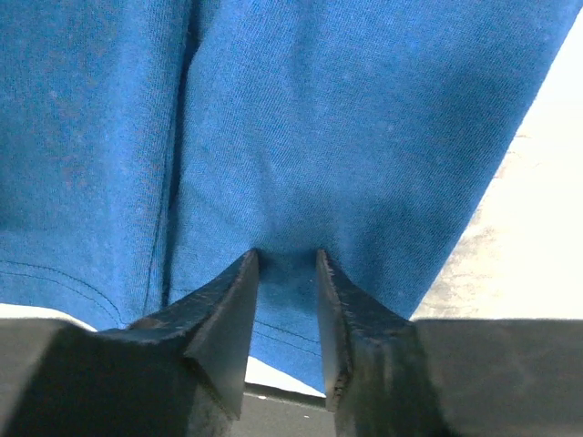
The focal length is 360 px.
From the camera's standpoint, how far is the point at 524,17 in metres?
0.099

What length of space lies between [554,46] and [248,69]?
0.293ft

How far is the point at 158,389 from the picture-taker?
0.055 m

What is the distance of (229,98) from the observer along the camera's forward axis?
0.117 m

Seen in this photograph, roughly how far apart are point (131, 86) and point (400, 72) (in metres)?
0.087

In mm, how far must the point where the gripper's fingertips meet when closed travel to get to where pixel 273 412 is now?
104

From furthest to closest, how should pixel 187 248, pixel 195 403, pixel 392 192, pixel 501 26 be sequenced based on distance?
pixel 187 248 → pixel 392 192 → pixel 501 26 → pixel 195 403

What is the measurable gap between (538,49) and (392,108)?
0.043m

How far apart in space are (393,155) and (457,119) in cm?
2.3

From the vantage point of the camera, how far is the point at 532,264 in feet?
0.468

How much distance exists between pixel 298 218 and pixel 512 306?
0.101m

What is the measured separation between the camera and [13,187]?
0.149 meters

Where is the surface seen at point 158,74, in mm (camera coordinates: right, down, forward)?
(-46, -46, 116)

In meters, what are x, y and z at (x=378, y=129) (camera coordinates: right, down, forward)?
(0.027, -0.029, 0.120)

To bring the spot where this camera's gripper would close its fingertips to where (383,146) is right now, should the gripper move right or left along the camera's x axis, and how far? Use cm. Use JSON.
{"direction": "right", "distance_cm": 3.4}

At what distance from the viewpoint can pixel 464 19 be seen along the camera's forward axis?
0.336ft

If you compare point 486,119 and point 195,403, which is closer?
point 195,403

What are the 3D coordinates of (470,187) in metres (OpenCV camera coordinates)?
(0.058, -0.010, 0.122)

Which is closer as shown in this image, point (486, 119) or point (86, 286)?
point (486, 119)

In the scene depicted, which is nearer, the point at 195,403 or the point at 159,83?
the point at 195,403

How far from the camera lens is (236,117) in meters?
0.120

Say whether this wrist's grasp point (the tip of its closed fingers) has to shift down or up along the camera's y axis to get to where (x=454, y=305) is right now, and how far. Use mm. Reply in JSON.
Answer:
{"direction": "down", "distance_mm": 20}

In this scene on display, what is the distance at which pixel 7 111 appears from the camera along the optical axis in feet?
0.446

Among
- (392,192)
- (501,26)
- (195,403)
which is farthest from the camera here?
(392,192)

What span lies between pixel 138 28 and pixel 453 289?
0.152m

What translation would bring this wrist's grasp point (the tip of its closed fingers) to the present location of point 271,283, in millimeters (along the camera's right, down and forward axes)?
(-6, 10, 2)

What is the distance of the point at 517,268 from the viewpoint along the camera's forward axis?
14.4 cm
